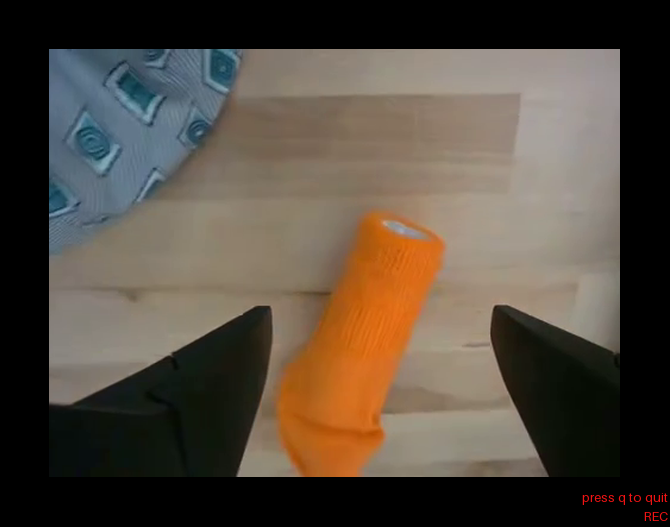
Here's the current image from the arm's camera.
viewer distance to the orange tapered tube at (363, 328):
186 millimetres
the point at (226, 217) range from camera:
187 millimetres
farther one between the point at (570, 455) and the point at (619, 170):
The point at (619, 170)
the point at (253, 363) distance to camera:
89 millimetres
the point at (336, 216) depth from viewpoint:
186 millimetres
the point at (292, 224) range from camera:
188 millimetres
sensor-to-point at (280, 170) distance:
176 millimetres
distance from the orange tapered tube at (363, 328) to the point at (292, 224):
61 millimetres
